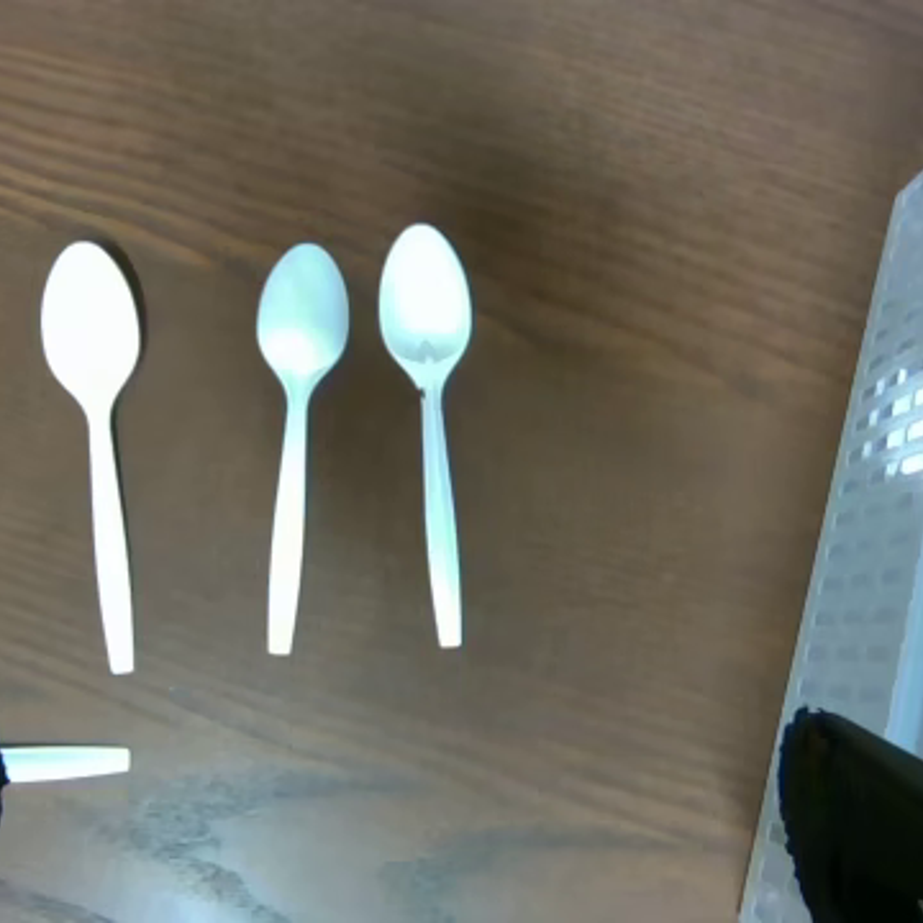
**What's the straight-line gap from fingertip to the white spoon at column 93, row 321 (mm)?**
278 mm

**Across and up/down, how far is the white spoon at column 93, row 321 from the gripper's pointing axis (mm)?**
left by 114 mm, down by 24 mm

